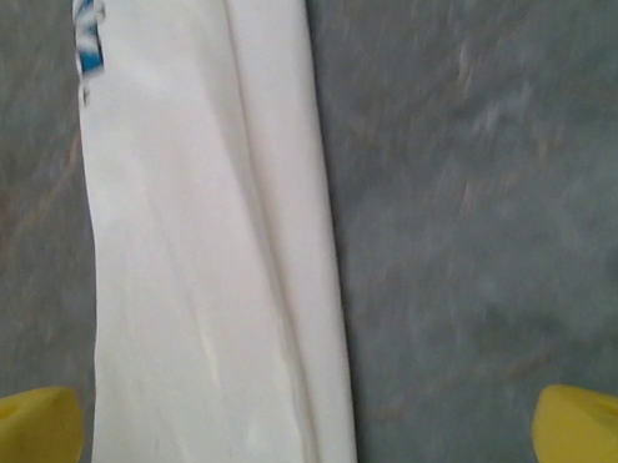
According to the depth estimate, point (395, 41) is 0.221 m from the camera.
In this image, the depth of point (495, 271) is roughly 0.190 m.
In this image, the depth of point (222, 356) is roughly 0.261 m.
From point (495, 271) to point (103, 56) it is 0.270 m.
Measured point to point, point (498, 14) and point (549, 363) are 0.138 m apart.
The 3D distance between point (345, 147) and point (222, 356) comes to 0.127 m.
